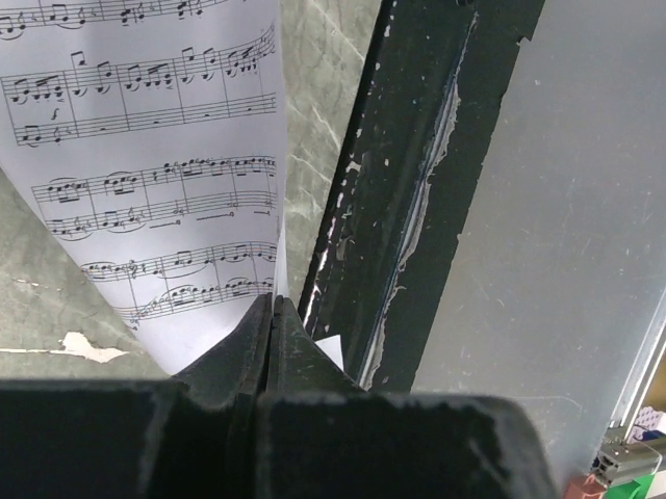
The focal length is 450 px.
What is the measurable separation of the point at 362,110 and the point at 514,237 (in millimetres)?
189

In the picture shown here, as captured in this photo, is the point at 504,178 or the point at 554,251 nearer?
the point at 504,178

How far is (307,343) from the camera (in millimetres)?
99

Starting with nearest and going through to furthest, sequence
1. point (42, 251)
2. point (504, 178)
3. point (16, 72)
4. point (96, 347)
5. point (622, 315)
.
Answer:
point (16, 72), point (42, 251), point (96, 347), point (504, 178), point (622, 315)

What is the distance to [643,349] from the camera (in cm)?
59.6

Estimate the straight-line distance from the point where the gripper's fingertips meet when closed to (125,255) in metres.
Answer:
0.101

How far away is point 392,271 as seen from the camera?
1.064 feet

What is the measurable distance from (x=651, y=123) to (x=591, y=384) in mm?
294

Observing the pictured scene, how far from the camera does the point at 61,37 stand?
0.590ft

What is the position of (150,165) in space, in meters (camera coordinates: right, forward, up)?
(-0.087, 0.206, 0.040)

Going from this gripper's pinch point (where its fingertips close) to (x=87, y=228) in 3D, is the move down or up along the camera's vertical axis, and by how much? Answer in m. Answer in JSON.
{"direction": "up", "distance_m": 0.028}

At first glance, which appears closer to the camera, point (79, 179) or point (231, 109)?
point (79, 179)

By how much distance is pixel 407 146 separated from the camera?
30.3 centimetres

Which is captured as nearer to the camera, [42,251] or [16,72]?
[16,72]

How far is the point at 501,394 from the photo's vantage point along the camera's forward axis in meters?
0.448

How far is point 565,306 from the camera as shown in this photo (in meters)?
0.466

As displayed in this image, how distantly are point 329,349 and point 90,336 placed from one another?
15.6 centimetres

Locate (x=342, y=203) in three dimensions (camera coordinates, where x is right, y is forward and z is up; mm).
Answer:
(6, 289, 30)

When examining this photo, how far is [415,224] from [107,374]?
219 mm

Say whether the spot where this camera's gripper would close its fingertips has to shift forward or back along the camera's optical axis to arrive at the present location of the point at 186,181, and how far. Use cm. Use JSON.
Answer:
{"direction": "forward", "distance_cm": 6.6}

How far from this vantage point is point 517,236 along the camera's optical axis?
392 mm

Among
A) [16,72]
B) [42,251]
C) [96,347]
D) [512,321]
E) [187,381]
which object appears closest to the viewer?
[187,381]

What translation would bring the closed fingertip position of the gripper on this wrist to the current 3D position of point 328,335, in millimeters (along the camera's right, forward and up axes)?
(15, 165, -41)

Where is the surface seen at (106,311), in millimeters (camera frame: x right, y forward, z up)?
(-120, 228, -33)

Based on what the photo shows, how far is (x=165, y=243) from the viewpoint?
8.33 inches

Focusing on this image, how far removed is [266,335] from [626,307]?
1.832 feet

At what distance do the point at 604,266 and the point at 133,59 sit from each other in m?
0.479
